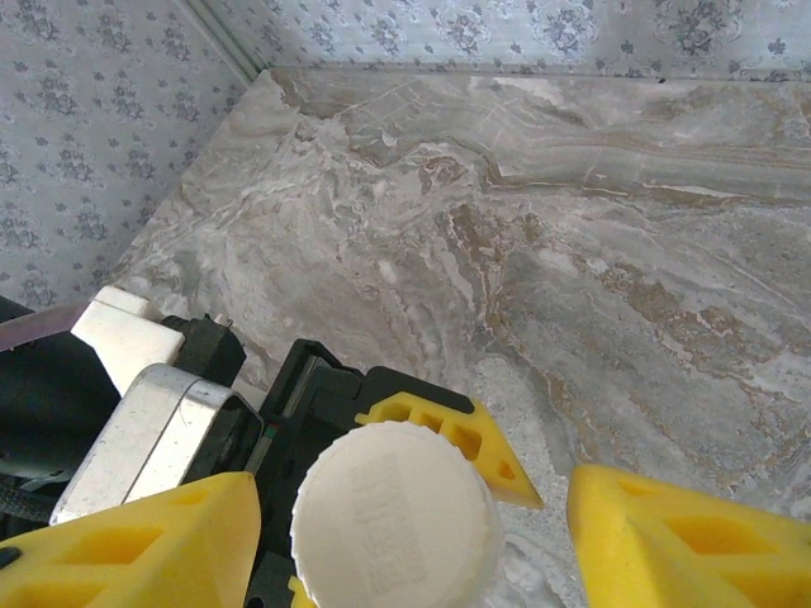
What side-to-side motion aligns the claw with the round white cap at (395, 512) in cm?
0.3cm to the left

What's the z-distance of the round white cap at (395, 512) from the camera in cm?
8.6cm

